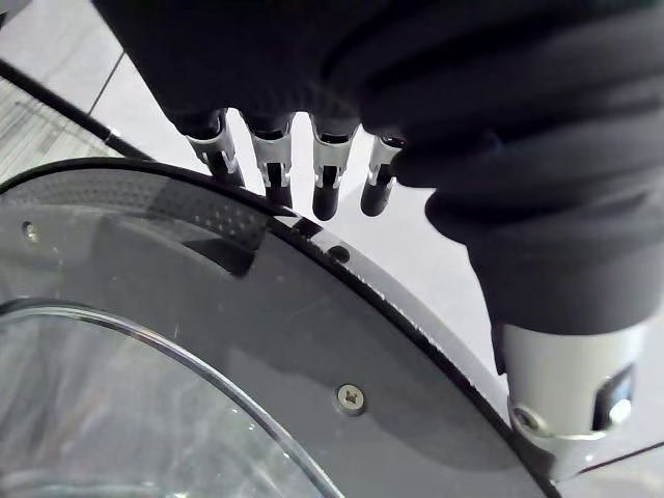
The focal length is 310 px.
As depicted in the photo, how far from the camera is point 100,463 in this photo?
0.186 m

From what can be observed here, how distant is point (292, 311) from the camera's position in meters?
0.095

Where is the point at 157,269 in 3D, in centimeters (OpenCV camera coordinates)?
(-6.6, 0.4, 11.3)

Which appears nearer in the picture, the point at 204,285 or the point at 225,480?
the point at 204,285

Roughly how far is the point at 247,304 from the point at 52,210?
94mm

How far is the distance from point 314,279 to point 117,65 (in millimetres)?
1149

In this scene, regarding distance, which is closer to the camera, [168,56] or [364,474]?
[168,56]

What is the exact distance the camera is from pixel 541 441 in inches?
2.88

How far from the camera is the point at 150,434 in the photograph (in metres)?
0.166

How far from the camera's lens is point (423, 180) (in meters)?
0.061

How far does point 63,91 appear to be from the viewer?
0.892 metres

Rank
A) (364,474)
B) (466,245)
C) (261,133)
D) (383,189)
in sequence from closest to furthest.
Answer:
(466,245) < (364,474) < (261,133) < (383,189)

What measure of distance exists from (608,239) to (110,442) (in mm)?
244

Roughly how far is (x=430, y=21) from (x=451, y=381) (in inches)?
2.78

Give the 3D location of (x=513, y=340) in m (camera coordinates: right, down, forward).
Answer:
(0.037, 0.018, 0.068)

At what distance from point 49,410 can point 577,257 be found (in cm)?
26.4

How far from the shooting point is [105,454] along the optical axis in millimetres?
183

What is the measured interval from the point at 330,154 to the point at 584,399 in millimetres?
126

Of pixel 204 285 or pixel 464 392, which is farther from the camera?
pixel 204 285

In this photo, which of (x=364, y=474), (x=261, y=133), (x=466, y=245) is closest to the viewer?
(x=466, y=245)

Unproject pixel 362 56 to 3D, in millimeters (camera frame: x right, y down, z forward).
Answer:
(3, -31, 49)

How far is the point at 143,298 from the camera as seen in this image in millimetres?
121

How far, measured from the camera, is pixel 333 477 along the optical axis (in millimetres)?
94
